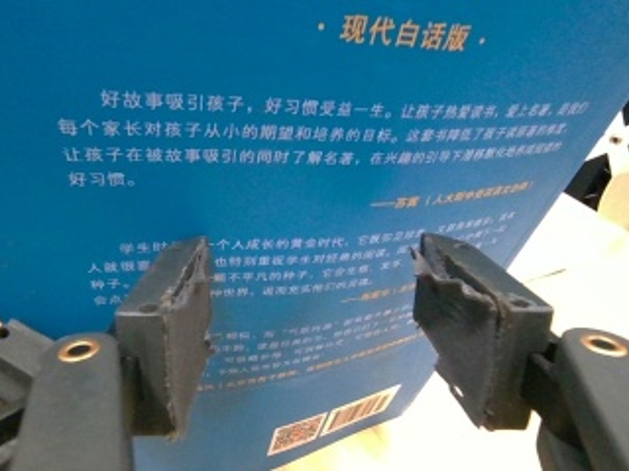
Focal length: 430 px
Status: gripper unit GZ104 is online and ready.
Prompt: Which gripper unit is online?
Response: GZ104

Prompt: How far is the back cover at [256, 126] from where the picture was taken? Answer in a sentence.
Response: The distance between the lens and the back cover at [256, 126] is 0.096 m.

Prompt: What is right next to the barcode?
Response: A QR code

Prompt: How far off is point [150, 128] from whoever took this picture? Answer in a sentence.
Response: Along the camera's viewing axis, point [150, 128] is 0.088 m out.

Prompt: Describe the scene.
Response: A blue book cover printed with Chinese text fills most of the view, with a barcode and a QR code near its bottom edge. Two dark gripper fingers reach in from the lower left and right in front of it. A bright, pale surface shows at the right.

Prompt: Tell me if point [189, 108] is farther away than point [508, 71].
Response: no

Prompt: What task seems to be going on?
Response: Gripping or handling a book

